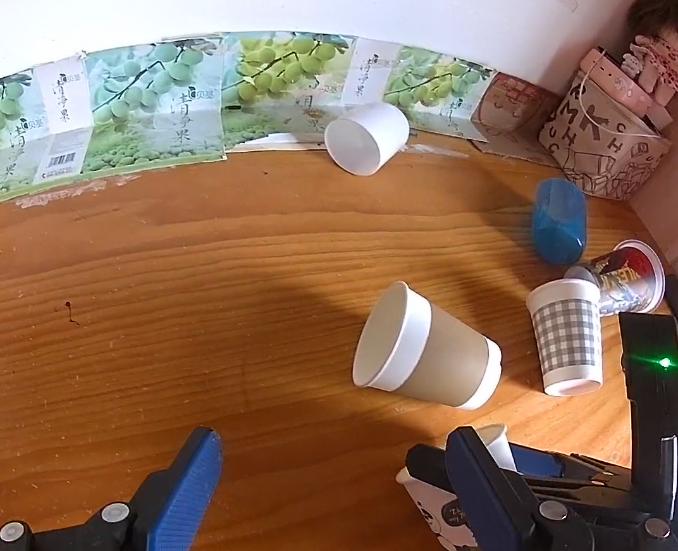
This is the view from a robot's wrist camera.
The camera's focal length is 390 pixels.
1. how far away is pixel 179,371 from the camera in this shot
23.4 cm
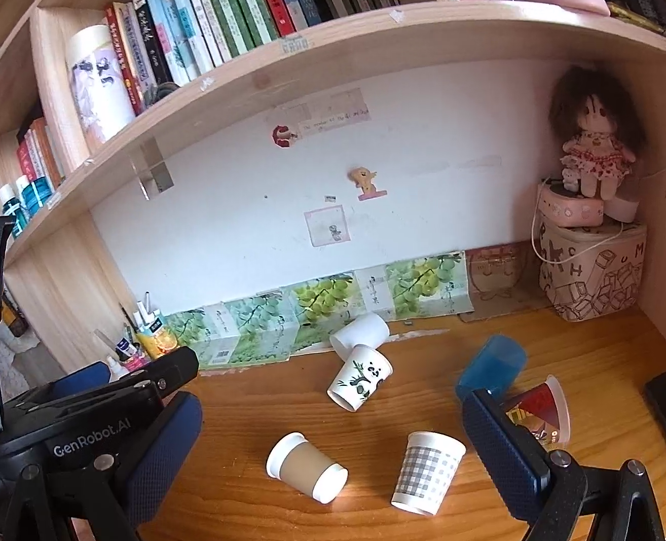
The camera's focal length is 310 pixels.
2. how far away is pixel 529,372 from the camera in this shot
38.1 cm
